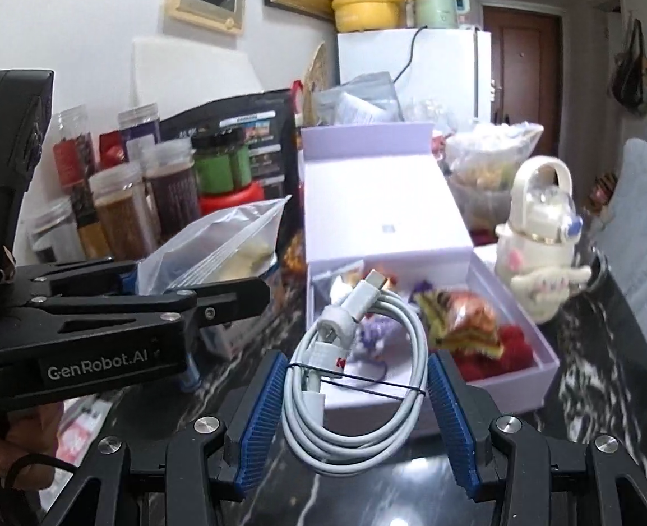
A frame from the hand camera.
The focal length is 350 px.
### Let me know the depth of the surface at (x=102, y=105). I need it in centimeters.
40.7

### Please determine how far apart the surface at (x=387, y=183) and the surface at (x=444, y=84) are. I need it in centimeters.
68.5

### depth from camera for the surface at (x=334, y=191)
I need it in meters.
0.514

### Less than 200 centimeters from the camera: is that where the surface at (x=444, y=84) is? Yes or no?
Yes.

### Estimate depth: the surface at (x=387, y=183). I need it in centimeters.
51.7

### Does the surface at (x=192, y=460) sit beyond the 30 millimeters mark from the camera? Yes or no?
Yes.

